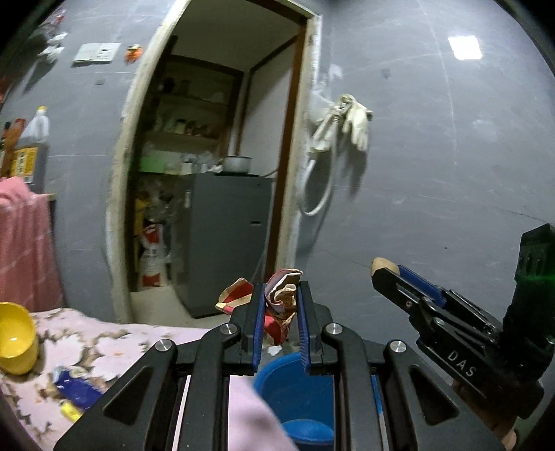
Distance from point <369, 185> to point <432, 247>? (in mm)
Somewhere around 336 mm.
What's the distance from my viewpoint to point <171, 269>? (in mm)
Roughly 1466 mm.
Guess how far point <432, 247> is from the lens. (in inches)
I'd estimate 21.8 in.
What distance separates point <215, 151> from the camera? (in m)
Looks like 1.924 m.
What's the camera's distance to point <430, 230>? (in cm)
It's 56.1 cm away.
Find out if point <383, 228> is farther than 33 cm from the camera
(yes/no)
yes
